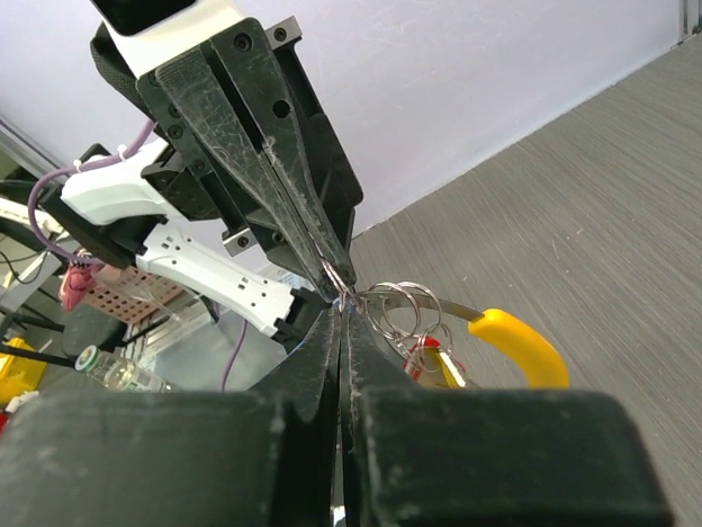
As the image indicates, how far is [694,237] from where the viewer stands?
0.516m

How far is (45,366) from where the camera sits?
296.5 centimetres

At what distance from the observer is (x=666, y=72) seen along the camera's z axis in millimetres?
698

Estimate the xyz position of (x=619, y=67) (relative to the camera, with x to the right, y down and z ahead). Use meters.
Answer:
(0.479, -0.350, 0.787)

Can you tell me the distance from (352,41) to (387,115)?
137 millimetres

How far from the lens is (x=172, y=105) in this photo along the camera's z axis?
0.196m

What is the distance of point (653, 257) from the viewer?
525 millimetres

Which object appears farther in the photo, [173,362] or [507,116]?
[173,362]

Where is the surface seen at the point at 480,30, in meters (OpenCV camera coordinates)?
(0.208, -0.372, 0.707)

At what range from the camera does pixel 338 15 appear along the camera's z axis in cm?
65.6

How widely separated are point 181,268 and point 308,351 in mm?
471

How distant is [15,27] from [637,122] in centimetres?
88.7

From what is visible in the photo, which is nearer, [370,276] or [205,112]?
[205,112]

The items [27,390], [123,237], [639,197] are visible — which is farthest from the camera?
[27,390]

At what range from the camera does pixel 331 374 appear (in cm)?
9.0

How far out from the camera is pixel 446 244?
714 mm

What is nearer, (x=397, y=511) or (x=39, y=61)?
(x=397, y=511)

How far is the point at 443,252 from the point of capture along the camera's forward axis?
70.5 cm

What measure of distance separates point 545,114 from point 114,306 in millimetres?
1008

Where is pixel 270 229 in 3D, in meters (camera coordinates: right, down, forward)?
(-0.041, -0.017, 0.224)

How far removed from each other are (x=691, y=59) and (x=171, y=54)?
81.6 cm

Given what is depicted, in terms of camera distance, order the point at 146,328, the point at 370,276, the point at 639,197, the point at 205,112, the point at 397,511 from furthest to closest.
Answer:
the point at 146,328
the point at 370,276
the point at 639,197
the point at 205,112
the point at 397,511
